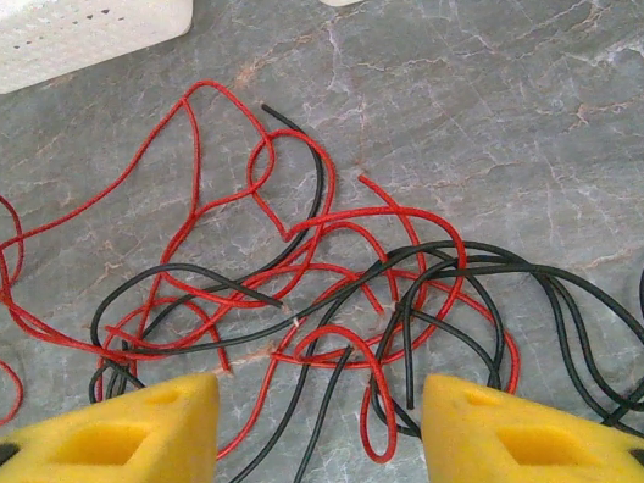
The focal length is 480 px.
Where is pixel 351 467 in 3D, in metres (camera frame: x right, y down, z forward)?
(0.015, 0.110, 0.236)

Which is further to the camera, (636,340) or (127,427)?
(636,340)

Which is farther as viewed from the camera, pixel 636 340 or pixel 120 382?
pixel 120 382

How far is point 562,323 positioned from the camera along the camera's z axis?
0.685 feet

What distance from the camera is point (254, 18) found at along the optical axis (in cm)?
30.0

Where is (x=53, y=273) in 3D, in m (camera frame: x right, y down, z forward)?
(-0.188, 0.022, 0.332)

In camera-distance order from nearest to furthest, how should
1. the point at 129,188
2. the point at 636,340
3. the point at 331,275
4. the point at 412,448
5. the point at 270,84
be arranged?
the point at 636,340
the point at 412,448
the point at 331,275
the point at 270,84
the point at 129,188

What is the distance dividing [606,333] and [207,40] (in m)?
0.284

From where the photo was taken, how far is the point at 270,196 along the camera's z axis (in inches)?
10.85

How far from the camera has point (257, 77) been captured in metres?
0.292

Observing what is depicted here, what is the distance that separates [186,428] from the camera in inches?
2.90

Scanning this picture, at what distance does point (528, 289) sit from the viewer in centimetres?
21.8

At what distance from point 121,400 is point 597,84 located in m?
0.236

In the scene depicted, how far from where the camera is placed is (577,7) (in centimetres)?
22.7

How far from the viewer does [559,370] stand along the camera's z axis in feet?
0.685

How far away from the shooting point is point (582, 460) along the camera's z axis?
6.5 centimetres

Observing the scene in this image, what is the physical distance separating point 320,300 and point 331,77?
0.419 feet

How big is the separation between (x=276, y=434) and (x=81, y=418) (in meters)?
0.187

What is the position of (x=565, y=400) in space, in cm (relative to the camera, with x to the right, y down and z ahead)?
(10.4, 6.8, 20.6)

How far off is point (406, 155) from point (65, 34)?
21.6 centimetres

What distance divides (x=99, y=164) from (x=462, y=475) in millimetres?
327

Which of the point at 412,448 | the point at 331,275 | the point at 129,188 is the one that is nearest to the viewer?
the point at 412,448

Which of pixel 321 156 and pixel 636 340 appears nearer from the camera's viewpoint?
pixel 636 340
